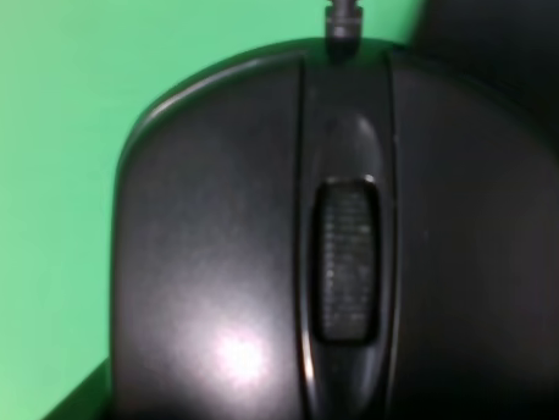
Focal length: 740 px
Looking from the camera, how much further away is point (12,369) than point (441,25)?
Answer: approx. 1.1 inches
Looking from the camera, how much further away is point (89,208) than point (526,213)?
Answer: approx. 4.3 inches
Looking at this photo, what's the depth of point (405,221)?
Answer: approx. 3.3 inches
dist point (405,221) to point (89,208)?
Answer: approx. 5.1 inches
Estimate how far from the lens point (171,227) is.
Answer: approx. 3.4 inches
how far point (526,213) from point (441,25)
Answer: approx. 4.2 inches
